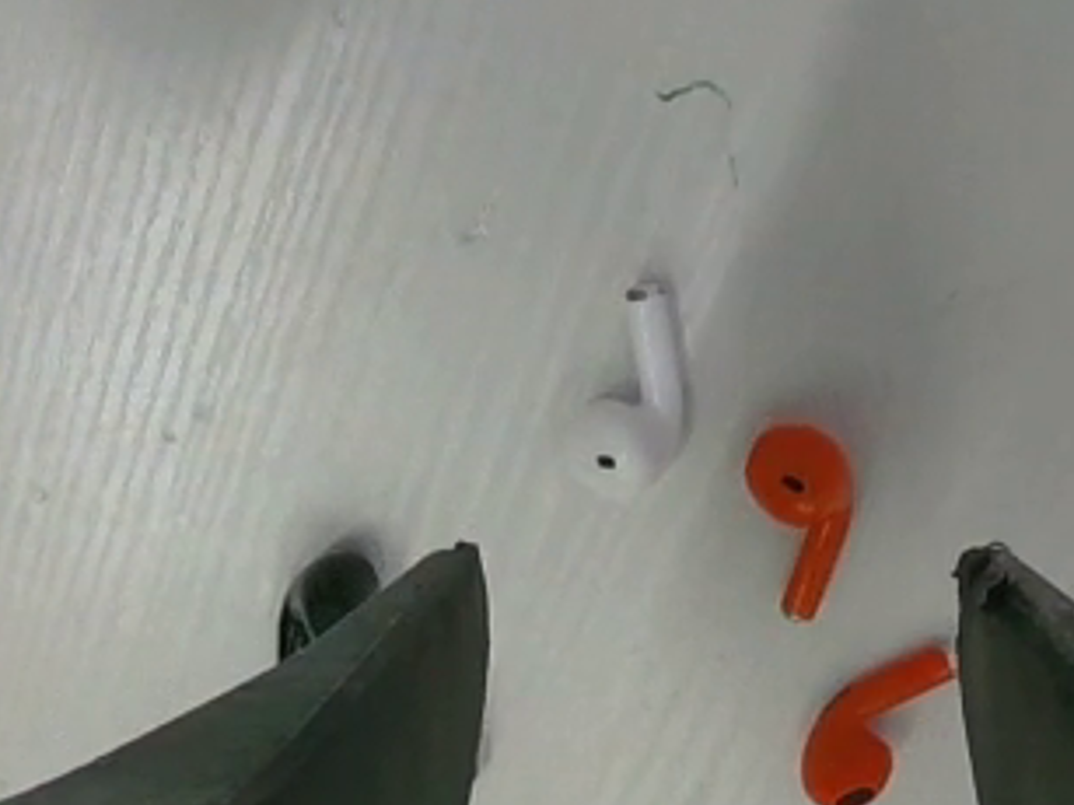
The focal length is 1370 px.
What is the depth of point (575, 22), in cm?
19.9
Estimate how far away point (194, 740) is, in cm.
9.2
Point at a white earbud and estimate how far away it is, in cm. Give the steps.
Location: (624, 442)
Edges: (605, 494), (675, 315)
Size in pixels = sqrt((675 - 605)^2 + (494 - 315)^2) = 192 px
Real size ≈ 3.0 cm
Depth = focal length * real size / size in pixels = 1370 * 3.0 / 192 = 21.4 cm
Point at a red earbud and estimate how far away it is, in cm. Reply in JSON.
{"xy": [844, 764], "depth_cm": 22.0}
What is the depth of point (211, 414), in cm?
21.2
